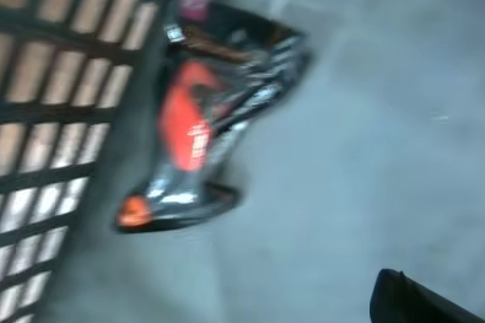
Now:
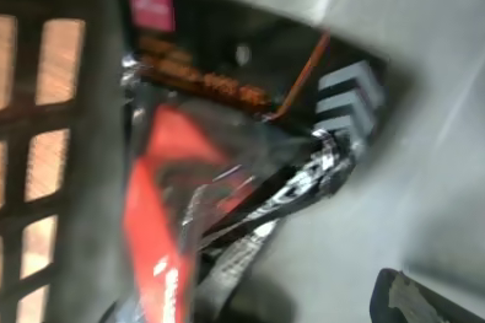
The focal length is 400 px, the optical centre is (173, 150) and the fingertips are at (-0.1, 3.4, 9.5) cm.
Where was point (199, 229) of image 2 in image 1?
[216, 117]
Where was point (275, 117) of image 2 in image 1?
[252, 68]
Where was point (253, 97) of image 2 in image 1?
[239, 56]
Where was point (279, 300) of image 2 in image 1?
[242, 173]
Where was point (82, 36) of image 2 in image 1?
[154, 18]
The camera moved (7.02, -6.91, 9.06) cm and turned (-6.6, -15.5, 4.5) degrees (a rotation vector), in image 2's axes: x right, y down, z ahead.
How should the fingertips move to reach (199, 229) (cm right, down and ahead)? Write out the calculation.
In image 1: (216, 117)
Lens distortion: small
Corrected for the turn = (216, 117) rotated by (6.6, 15.5, -4.5) degrees = (329, 58)
Parallax in y = 58 - 229 = -171 px
Pixels from centre = 58 - 150 = -92 px
Depth = (focal length · move down - pixels from centre · move ahead) / parallax = (400 · (-6.91) - (-92) · 9.06) / (-171) = (-2764 - (-833.52)) / (-171) = -1930.48 / (-171) = 11.3 cm
Right of the camera = (x - centre x) · depth / focal length = (199 - 173) · 11.3 / 400 = 0.7 cm
Down from the camera = (y - centre y) · depth / focal length = (229 - 150) · 11.3 / 400 = 2.2 cm
Offset = (right, down, depth) - fingertips = (0.7, 2.2, 11.3) - (-0.1, 3.4, 9.5) = (0.8, -1.2, 1.8) cm
Between the fingers? no
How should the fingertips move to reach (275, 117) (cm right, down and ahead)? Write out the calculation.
In image 1: (252, 68)
Lens distortion: small
Corrected for the turn = (252, 68) rotated by (6.6, 15.5, -4.5) degrees = (369, -4)
Parallax in y = -4 - 117 = -121 px
Pixels from centre = -4 - 150 = -154 px
Depth = (focal length · move down - pixels from centre · move ahead) / parallax = (400 · (-6.91) - (-154) · 9.06) / (-121) = (-2764 - (-1395.24)) / (-121) = -1368.76 / (-121) = 11.3 cm
Right of the camera = (x - centre x) · depth / focal length = (275 - 173) · 11.3 / 400 = 2.9 cm
Down from the camera = (y - centre y) · depth / focal length = (117 - 150) · 11.3 / 400 = -0.9 cm
Offset = (right, down, depth) - fingertips = (2.9, -0.9, 11.3) - (-0.1, 3.4, 9.5) = (3.0, -4.3, 1.8) cm
Between the fingers? no
